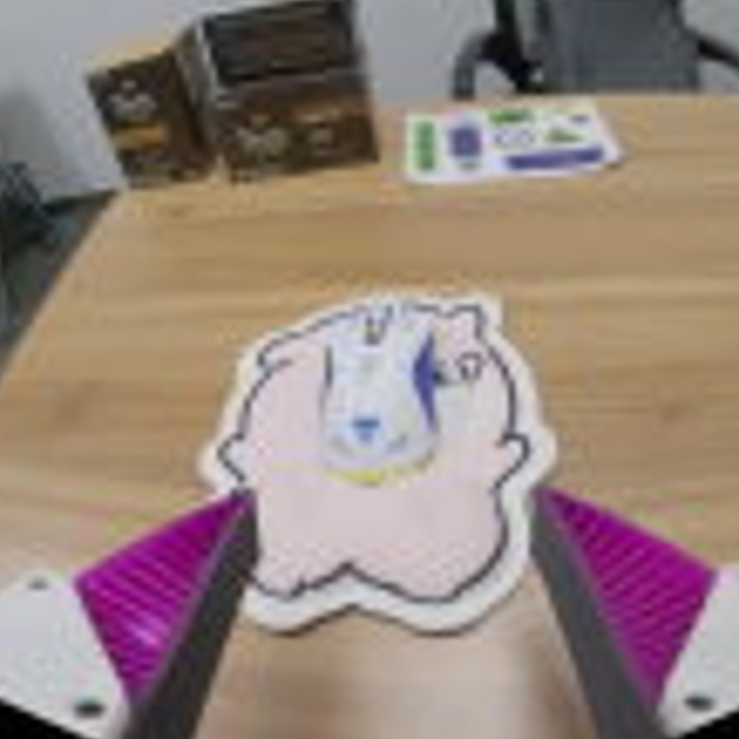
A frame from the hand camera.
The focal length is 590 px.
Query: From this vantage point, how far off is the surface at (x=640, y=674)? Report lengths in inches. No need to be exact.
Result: I'd estimate 3 inches.
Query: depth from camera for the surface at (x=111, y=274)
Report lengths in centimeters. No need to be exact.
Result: Approximately 50 centimeters.
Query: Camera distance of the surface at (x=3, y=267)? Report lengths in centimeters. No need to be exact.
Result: About 196 centimeters from the camera.
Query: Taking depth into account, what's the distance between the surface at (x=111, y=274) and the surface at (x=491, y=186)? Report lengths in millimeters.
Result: That's roughly 348 millimeters.
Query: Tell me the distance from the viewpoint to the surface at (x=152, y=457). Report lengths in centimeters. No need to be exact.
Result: The camera is 36 centimeters from the surface at (x=152, y=457).
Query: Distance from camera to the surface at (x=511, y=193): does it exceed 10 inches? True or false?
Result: True.
